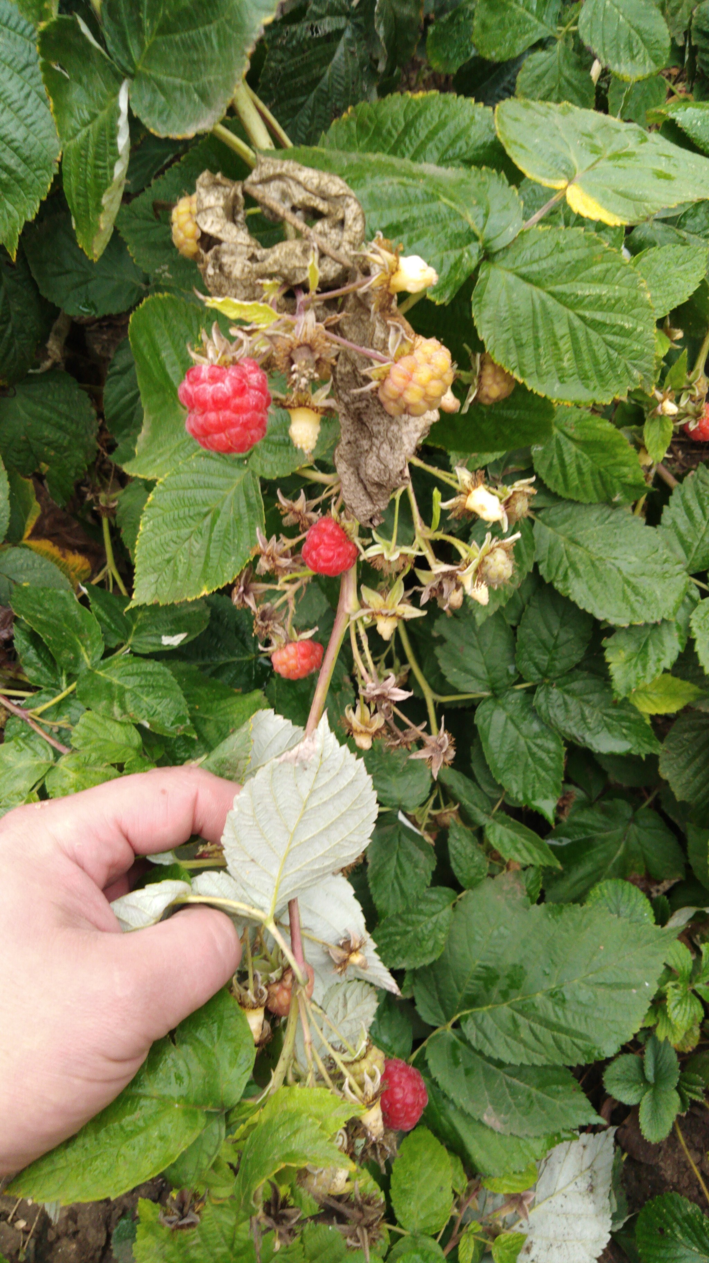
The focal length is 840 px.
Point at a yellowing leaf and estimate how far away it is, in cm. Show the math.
Location: (244, 311)
Edges: (205, 302), (278, 317)
Span in the image = √((278 - 205)² + (317 - 302)²) = 75 px
Real span ≈ 1.6 cm
Distance = focal length × real span / span in the image = 840 × 1.6 / 75 = 17.9 cm
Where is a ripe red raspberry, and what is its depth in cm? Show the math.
Location: (226, 404)
Edges: (215, 364), (240, 451)
Span in the image = √((240 - 215)² + (451 - 364)²) = 91 px
Real span ≈ 2.0 cm
Distance = focal length × real span / span in the image = 840 × 2.0 / 91 = 18.5 cm
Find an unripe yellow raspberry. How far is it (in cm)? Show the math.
Location: (418, 379)
Edges: (389, 413), (446, 347)
Span in the image = √((446 - 389)² + (413 - 347)²) = 87 px
Real span ≈ 1.9 cm
Distance = focal length × real span / span in the image = 840 × 1.9 / 87 = 18.3 cm
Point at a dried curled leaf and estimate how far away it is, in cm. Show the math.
Location: (278, 203)
Edges: (201, 241), (362, 214)
Span in the image = √((362 - 201)² + (241 - 214)²) = 163 px
Real span ≈ 3.9 cm
Distance = focal length × real span / span in the image = 840 × 3.9 / 163 = 20.1 cm
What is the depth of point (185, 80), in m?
0.208
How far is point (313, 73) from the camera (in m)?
0.269
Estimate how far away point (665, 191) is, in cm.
22.0
